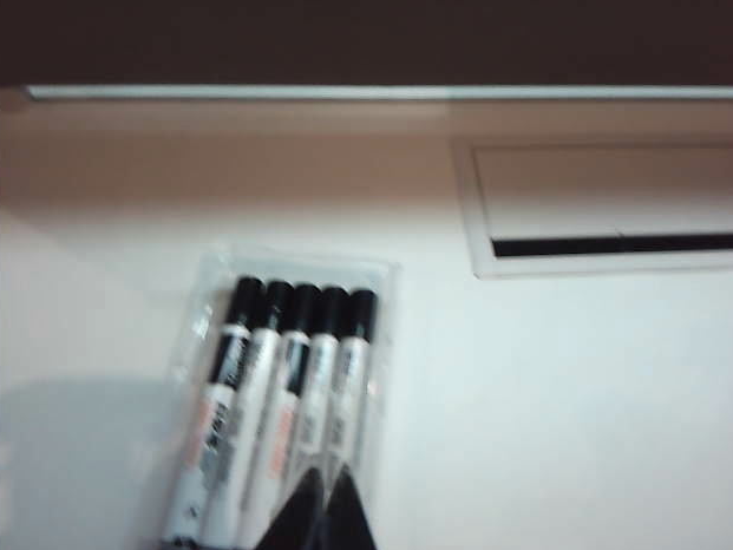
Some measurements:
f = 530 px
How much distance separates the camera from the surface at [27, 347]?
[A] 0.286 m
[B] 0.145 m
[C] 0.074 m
[A] 0.286 m
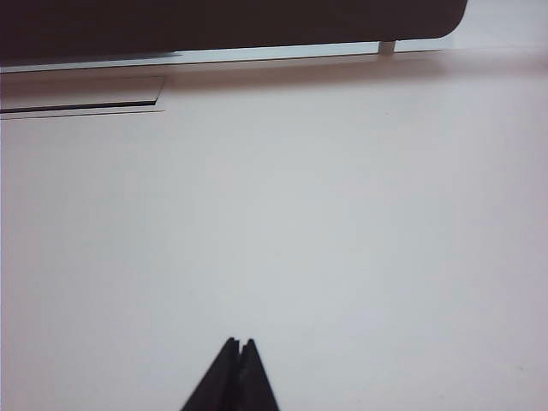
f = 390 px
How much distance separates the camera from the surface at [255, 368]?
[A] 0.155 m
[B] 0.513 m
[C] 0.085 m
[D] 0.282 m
[C] 0.085 m
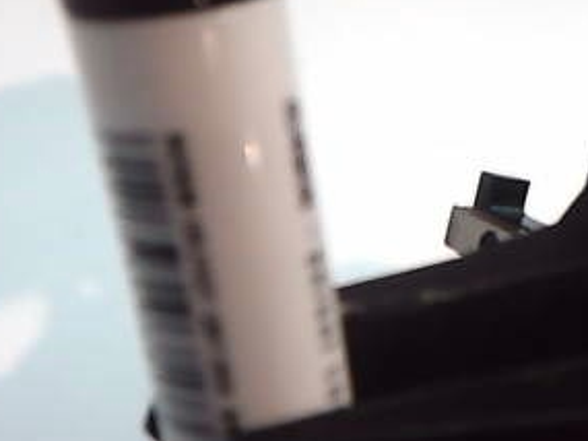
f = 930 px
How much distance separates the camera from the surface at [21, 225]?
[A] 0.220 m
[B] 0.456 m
[A] 0.220 m
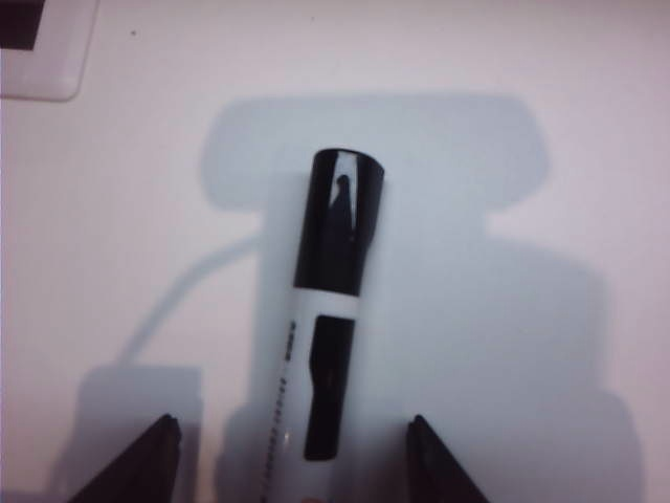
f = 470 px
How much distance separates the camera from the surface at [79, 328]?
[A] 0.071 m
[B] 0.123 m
[B] 0.123 m
